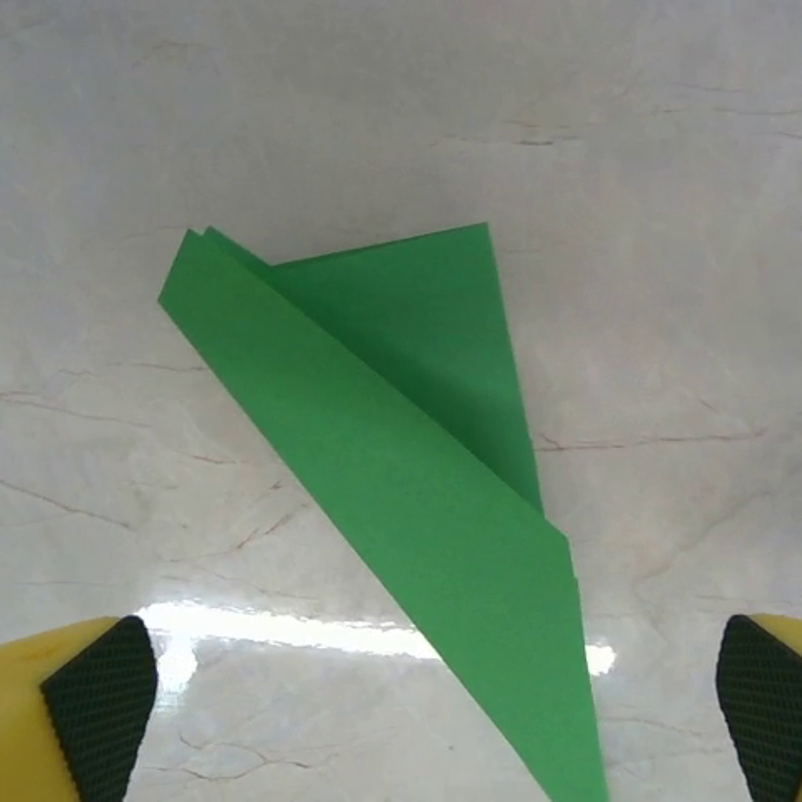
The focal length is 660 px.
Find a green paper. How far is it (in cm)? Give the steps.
Pixel: (461, 550)
Opposite edges: (355, 549), (472, 456)
Size in pixels = sqrt((472 - 355)^2 + (549 - 456)^2) = 149 px
Actual size: about 3.9 cm
Depth = focal length * actual size / size in pixels = 660 * 3.9 / 149 = 17.3 cm
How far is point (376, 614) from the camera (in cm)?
18.1
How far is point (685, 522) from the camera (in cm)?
18.9
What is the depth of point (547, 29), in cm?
16.3
